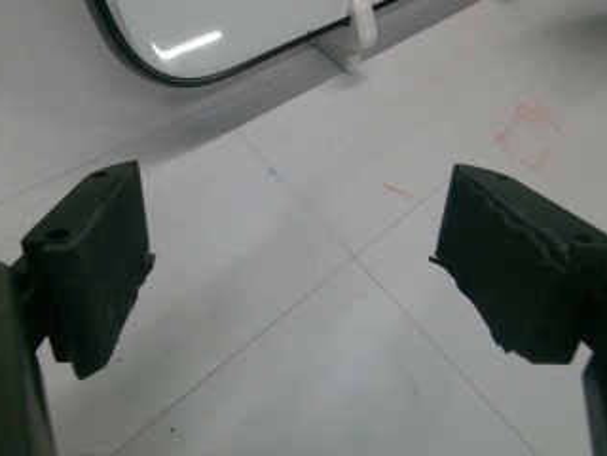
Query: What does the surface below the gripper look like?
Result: It is a flat, pale grey or white surface with thin dark lines crossing it.
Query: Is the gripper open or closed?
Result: Open, with a wide gap
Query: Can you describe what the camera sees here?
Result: Two dark gripper fingers reach in from the left and right over a pale surface marked with thin crossing lines. At the top is part of a glossy white object with a dark rim and a rounded corner, with a small white piece beside it. A few faint red marks are on the surface at the right.
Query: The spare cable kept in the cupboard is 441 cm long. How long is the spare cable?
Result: 441 cm
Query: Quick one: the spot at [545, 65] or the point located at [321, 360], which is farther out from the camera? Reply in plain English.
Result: Comparing how far the point located at [321, 360] and the spot at [545, 65] are from the camera, the farther is the spot at [545, 65].
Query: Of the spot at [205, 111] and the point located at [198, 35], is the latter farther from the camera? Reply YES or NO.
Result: NO
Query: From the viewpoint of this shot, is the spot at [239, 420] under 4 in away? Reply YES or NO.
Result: NO
